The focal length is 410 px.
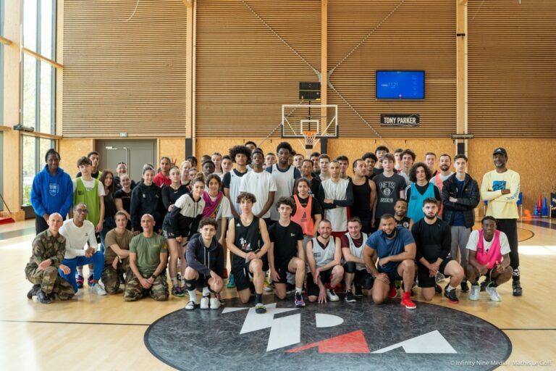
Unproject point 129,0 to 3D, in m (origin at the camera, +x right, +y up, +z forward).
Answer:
(-5.57, 6.96, 15.38)

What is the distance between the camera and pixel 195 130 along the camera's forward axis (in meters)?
15.4

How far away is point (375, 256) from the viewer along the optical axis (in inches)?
201

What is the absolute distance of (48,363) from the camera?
3.25 m

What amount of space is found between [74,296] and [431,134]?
44.2ft

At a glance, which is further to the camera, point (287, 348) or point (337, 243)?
point (337, 243)

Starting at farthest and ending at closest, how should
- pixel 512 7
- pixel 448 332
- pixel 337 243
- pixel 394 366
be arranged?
pixel 512 7, pixel 337 243, pixel 448 332, pixel 394 366

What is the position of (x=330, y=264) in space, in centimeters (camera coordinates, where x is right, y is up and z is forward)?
(64, -96, 501)

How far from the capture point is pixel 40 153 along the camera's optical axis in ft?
48.5

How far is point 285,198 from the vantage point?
495cm

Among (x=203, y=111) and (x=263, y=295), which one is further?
(x=203, y=111)

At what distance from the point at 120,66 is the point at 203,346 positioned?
14.2 meters

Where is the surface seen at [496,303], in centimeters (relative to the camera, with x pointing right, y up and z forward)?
(267, -144, 499)

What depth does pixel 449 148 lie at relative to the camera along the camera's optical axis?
50.1 feet

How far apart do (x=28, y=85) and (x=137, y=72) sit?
3683 millimetres

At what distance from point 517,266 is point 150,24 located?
14.6 metres

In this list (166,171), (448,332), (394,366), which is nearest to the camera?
(394,366)

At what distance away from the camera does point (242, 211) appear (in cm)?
516

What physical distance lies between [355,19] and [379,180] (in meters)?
11.5

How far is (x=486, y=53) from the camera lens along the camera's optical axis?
15250 mm

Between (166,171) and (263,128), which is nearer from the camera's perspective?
(166,171)

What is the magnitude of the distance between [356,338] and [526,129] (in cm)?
1488

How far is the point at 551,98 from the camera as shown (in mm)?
15406
